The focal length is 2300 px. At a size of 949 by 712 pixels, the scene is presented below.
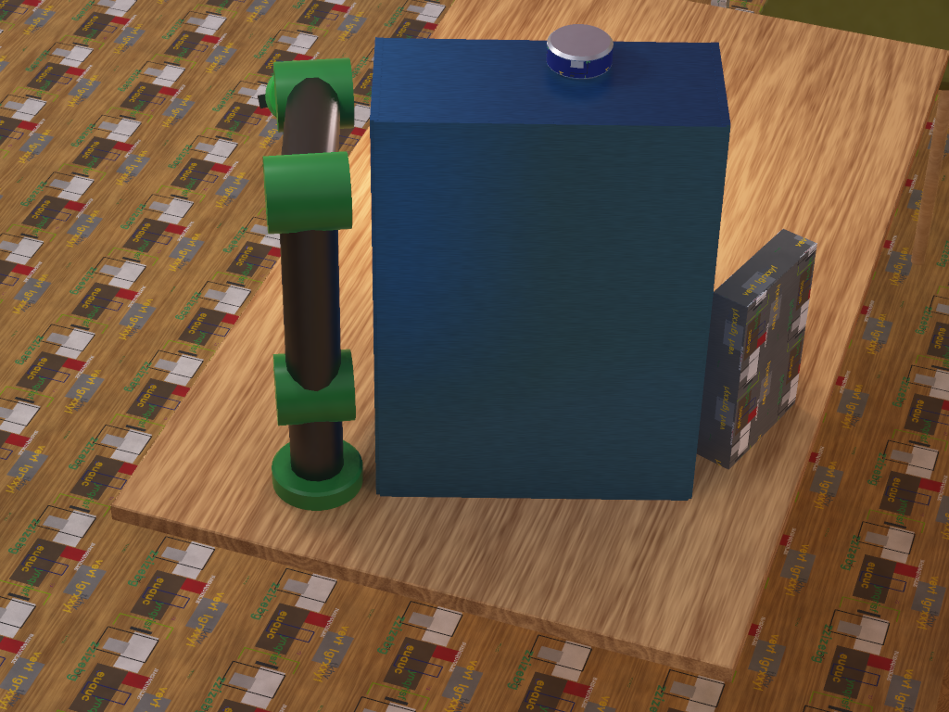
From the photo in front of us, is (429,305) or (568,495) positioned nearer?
(429,305)

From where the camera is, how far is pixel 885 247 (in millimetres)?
4828

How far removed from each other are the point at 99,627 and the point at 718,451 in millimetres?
1238

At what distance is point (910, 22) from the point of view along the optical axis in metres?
4.644

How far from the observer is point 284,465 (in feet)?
10.705

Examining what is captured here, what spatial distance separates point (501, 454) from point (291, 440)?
29.5 centimetres

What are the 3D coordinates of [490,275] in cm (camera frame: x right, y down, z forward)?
(2.1, -10.5, 301.2)

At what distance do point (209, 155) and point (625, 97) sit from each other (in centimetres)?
228.0

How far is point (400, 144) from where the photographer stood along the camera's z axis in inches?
113.32

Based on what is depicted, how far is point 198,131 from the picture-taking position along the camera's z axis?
5.119 metres

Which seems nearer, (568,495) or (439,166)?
(439,166)

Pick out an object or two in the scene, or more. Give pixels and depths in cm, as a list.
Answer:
- can (579, 51): 292.3 cm

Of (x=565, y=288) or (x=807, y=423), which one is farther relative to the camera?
(x=807, y=423)

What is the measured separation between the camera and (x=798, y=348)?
335.1 cm

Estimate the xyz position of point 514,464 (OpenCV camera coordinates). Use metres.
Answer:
(0.057, 0.151, 3.227)

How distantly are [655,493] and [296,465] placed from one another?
0.510 m

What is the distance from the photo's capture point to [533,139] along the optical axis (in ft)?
9.426

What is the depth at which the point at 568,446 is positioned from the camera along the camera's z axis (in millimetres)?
3205
